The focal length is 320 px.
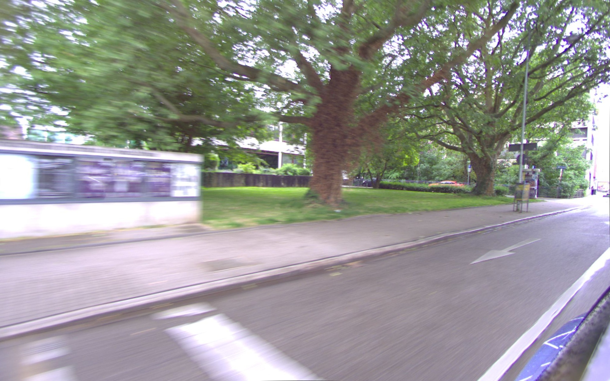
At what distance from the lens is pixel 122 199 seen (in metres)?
7.20

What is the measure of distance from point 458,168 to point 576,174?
13417mm

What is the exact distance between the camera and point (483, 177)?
2516 cm

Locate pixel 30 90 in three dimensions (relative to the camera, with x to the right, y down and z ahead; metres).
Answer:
(-8.07, -2.77, 9.42)

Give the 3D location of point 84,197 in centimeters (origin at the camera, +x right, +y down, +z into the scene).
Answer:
(-468, 22, 681)

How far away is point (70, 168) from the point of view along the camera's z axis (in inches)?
261

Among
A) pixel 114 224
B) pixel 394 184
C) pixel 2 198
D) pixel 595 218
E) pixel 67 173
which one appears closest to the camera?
pixel 2 198

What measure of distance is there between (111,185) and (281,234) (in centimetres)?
402

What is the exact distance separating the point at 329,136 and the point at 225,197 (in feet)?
24.6

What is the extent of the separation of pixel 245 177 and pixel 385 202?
52.8 feet

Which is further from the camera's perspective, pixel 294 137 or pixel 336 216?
pixel 294 137

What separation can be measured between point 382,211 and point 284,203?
12.8 ft

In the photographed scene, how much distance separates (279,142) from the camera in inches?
1593

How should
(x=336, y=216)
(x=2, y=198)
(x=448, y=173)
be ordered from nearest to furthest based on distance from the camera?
(x=2, y=198) → (x=336, y=216) → (x=448, y=173)

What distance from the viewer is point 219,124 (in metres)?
13.6

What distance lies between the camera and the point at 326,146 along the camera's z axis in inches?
503

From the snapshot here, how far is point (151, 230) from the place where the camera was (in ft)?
23.7

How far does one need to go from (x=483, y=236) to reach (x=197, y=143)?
18606mm

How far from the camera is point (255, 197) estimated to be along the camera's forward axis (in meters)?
17.1

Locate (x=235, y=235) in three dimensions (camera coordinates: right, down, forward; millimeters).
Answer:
(-1530, 1105, 7411)

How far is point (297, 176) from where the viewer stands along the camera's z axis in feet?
114

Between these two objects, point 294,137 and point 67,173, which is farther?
point 294,137

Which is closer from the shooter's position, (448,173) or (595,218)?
(595,218)
